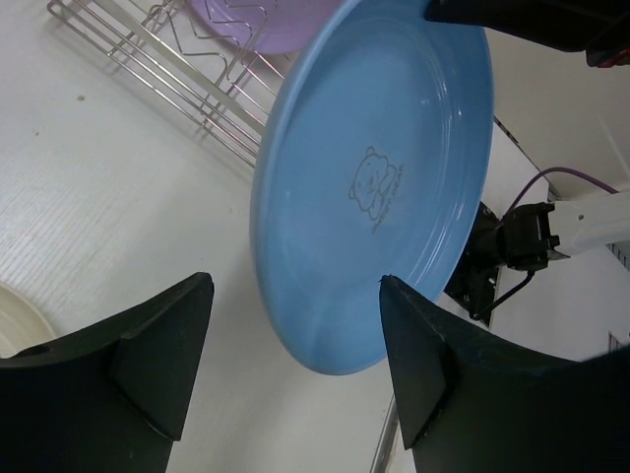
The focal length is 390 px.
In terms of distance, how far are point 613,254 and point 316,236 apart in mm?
1051

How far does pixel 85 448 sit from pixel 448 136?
0.796 ft

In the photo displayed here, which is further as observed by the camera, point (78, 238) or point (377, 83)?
point (78, 238)

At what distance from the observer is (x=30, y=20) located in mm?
365

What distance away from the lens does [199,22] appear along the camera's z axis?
460mm

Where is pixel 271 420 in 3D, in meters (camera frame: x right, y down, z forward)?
(-0.038, 0.188, 0.402)

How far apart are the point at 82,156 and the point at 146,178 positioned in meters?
0.059

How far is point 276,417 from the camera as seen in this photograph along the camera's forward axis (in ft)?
1.330

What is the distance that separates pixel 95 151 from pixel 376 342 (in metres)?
0.320

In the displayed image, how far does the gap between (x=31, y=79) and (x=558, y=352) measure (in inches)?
34.77

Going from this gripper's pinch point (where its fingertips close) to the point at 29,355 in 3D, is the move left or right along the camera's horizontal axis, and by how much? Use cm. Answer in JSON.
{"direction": "left", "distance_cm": 4.9}

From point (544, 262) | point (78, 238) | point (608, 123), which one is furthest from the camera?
point (608, 123)

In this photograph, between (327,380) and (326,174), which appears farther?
(327,380)

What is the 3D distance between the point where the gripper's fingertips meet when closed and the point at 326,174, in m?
0.064

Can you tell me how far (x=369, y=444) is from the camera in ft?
1.503

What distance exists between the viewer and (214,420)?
14.67 inches

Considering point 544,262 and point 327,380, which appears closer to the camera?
point 327,380

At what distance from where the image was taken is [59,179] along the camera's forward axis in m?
0.349

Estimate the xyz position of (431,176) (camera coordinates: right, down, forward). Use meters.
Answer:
(0.081, -0.041, 0.250)

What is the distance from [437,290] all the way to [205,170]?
0.929ft

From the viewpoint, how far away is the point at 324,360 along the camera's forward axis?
19.4cm

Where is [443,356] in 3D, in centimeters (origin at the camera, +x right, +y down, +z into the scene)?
(2.7, 2.3, 7.6)

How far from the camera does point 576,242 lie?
47.5cm

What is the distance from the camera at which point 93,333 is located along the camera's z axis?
0.088 metres

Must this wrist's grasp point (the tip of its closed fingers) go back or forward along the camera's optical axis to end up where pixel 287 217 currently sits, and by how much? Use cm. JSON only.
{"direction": "forward", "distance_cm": 2.8}

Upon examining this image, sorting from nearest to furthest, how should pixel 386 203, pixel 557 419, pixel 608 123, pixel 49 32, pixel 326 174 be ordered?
pixel 557 419 < pixel 326 174 < pixel 386 203 < pixel 49 32 < pixel 608 123

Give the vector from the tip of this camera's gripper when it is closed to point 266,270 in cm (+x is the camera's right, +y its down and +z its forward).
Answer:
(-1.1, -0.5, 0.1)
